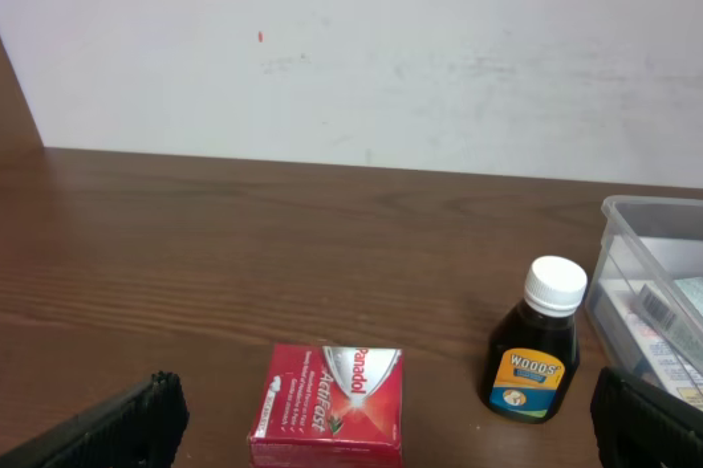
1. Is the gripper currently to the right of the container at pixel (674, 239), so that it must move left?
nope
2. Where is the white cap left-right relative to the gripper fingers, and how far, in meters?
0.095 right
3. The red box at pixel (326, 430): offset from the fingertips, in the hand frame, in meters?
0.028 left, 0.127 down and 0.096 forward
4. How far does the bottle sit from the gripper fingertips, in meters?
0.176
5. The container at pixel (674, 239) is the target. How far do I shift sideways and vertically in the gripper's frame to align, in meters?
0.240 right and 0.080 down
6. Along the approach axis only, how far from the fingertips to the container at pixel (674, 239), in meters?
0.242
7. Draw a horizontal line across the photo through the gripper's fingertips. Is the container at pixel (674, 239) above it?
yep
